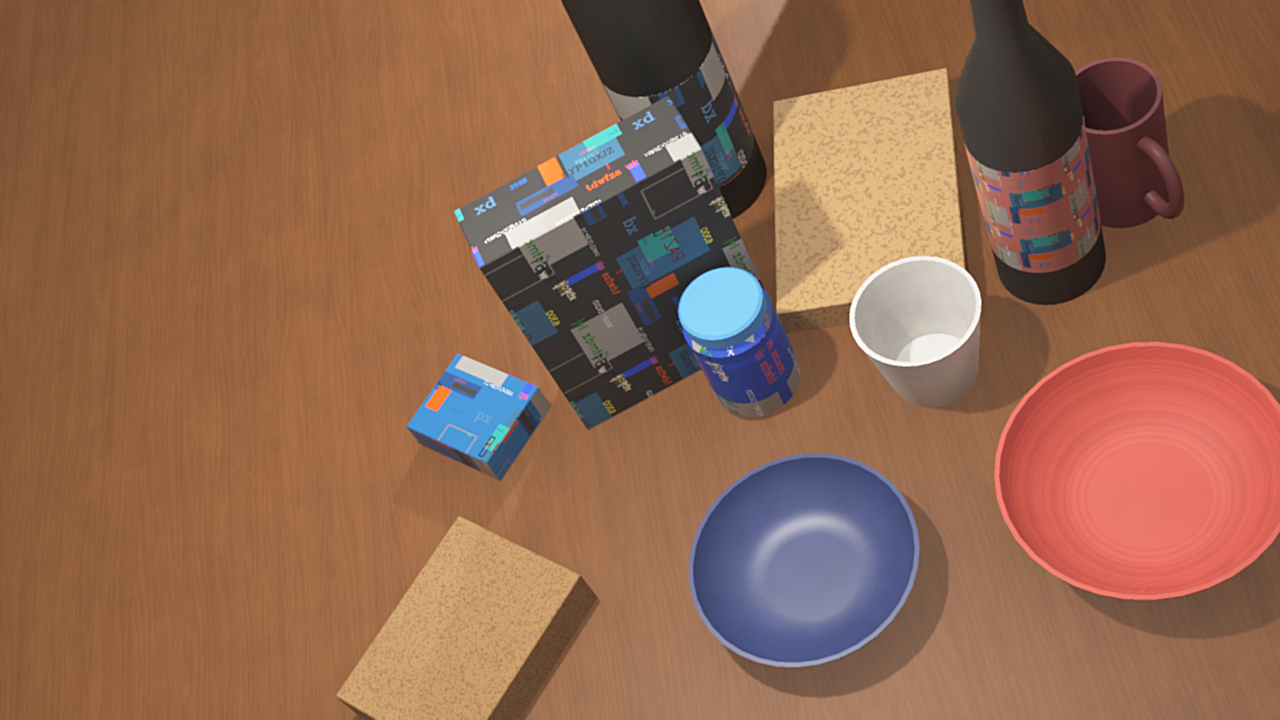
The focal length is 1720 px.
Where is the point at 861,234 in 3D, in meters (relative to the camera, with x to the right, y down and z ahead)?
(0.161, -0.091, 1.256)

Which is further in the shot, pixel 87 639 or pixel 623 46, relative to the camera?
pixel 87 639

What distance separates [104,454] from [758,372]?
1.881ft

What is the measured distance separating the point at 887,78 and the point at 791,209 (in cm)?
15.8

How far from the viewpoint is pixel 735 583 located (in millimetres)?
1155

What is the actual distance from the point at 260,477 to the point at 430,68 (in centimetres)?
41.8

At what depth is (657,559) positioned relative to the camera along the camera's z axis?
1.19 meters

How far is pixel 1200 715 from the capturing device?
102.0 cm

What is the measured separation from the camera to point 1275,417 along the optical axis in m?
1.06

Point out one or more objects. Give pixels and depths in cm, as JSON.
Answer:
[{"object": "bowl", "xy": [804, 560], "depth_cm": 115.3}, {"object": "jar", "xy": [739, 342], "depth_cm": 115.5}]

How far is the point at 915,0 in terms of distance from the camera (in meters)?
1.40

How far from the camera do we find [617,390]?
4.103 feet

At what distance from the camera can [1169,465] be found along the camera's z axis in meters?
1.11

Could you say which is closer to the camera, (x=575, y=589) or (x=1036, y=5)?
(x=575, y=589)

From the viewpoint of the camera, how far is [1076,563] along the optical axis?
107.8 centimetres

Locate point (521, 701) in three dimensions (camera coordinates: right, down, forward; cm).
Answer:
(-7.9, 22.9, 115.4)

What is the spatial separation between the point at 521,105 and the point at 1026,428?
56.8 centimetres

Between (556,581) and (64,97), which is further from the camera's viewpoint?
(64,97)
